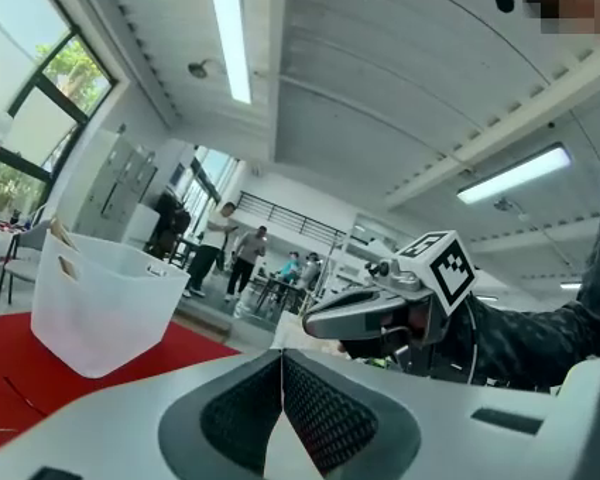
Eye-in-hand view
Depth of the spot at pixel (322, 181) from the viewer?
11.5 ft
Depth of the spot at pixel (185, 67) from the viewer?
6.5 ft
Depth of the container at (100, 316) from the viewer?
0.9 ft
Depth of the spot at pixel (259, 194) from the viewer?
15.2 ft
Depth of the spot at pixel (417, 205) from the viewer?
11.1 ft
